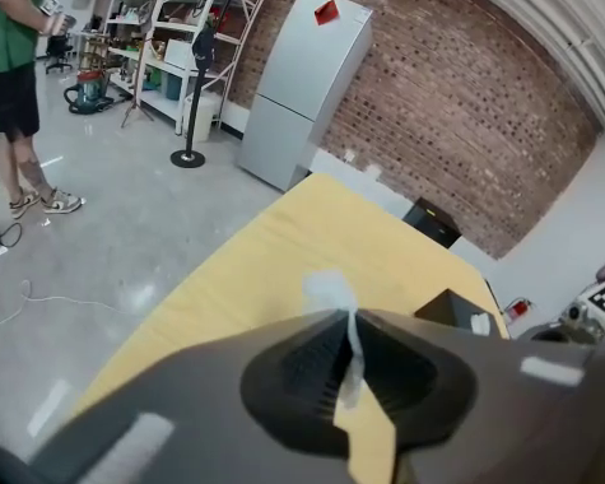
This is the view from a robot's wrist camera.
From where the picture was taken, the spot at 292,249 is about 27.4 cm away.
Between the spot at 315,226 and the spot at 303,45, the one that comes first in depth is the spot at 315,226.
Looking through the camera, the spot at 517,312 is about 108.3 cm away.
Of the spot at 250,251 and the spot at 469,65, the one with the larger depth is the spot at 469,65.
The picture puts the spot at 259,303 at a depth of 20.5 cm.
